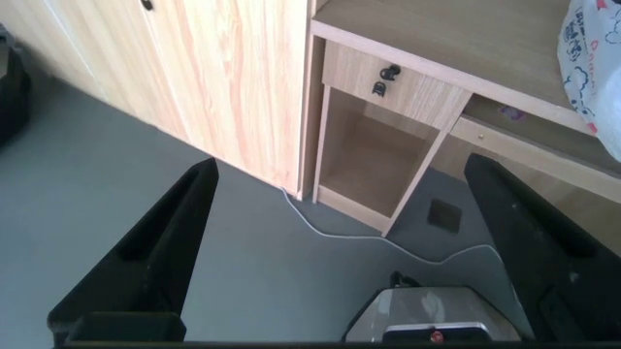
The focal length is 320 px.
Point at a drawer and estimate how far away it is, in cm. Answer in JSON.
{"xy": [419, 97], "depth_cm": 58.6}
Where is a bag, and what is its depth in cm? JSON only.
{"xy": [589, 40], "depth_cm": 44.1}
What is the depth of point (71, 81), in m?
1.265
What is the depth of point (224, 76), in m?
0.778
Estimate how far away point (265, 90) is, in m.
0.751
